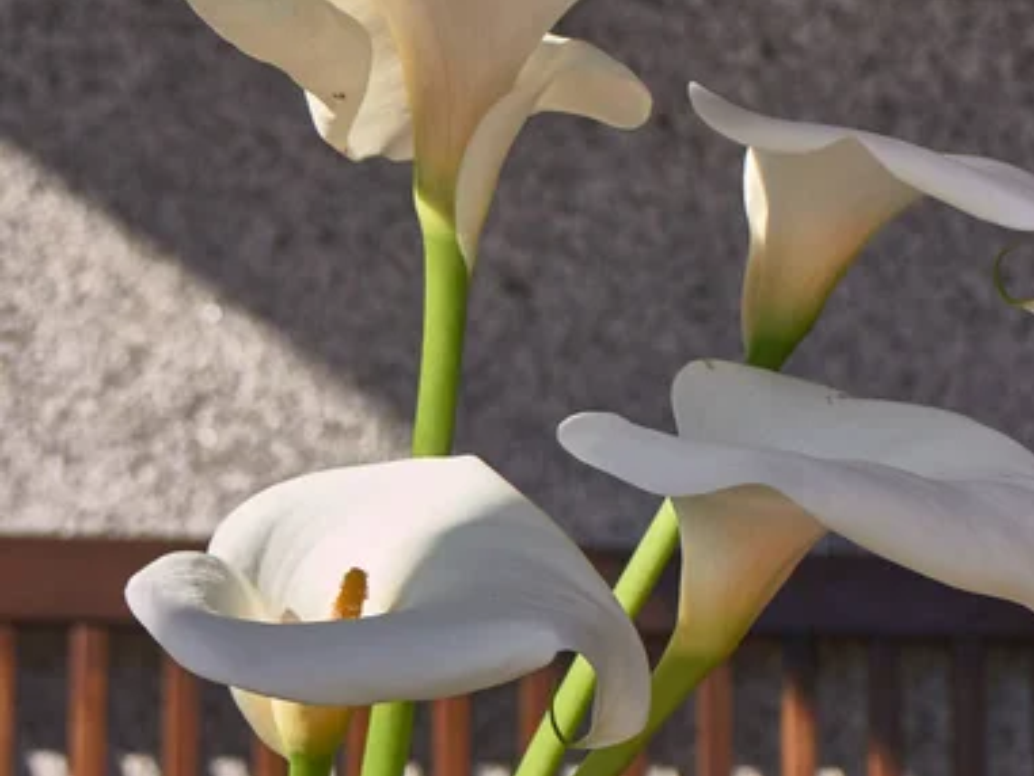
From the calla lily flower @ (858, 492), how far is the green stem @ (384, 755)?
(A) 1.1 feet (B) 0.6 feet
B
How far off is the spot at pixel (886, 20) from the white flower with yellow center @ (386, 603)?
(A) 6.0 feet (B) 2.9 feet
A
Depth of the white flower with yellow center @ (386, 603) from the viewer?
(A) 12.3 feet (B) 2.7 feet (C) 5.8 feet (D) 25.9 feet
B
I need to know: is the green stem @ (384, 755) over 2 feet from the camera?
(A) No (B) Yes
B
Estimate depth: the calla lily flower @ (858, 492).
(A) 1.6 feet (B) 2.7 feet
B
what depth is the spot at pixel (886, 20) at
(A) 4.4 feet (B) 8.5 feet
B
